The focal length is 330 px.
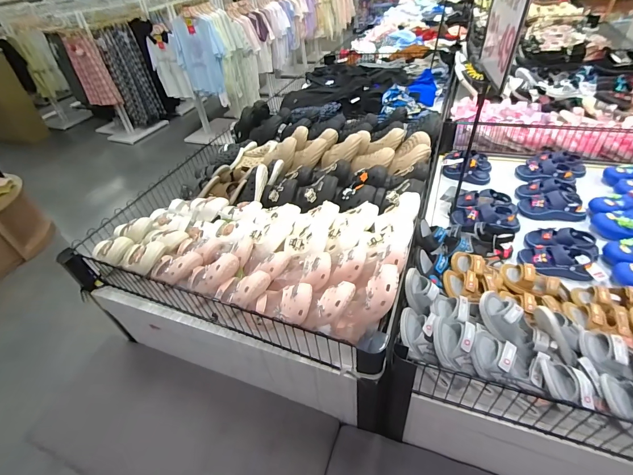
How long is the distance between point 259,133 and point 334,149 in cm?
50.3

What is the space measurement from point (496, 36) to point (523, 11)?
0.556ft

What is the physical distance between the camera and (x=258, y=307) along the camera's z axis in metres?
0.815

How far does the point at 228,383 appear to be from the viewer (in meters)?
1.280

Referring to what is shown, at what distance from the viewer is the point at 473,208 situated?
1142 mm

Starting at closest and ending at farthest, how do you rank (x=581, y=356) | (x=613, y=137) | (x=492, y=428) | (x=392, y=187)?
(x=581, y=356)
(x=492, y=428)
(x=392, y=187)
(x=613, y=137)

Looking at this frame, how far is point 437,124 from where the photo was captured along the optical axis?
128.4 cm

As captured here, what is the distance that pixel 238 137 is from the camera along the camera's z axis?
1620 millimetres

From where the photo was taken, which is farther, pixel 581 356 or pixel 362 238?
pixel 362 238

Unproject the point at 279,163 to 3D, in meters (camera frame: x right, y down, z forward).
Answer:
(-0.137, -0.274, 1.211)

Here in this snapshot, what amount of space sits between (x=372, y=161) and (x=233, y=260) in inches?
25.11

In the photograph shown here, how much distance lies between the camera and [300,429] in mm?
978

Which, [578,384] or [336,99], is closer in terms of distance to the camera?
[578,384]

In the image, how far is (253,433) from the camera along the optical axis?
998mm

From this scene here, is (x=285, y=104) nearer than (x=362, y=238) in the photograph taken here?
No

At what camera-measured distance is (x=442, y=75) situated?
78.93 inches

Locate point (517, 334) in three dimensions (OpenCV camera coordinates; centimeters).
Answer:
(47.2, 22.7, 76.9)

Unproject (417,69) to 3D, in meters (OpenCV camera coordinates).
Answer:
(0.653, -1.081, 2.111)

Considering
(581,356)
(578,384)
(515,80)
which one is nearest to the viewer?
(578,384)

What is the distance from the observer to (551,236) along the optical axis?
3.304ft

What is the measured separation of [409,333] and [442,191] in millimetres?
771

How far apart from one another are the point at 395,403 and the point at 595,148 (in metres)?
1.289

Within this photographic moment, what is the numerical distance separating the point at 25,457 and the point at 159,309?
37.24 inches
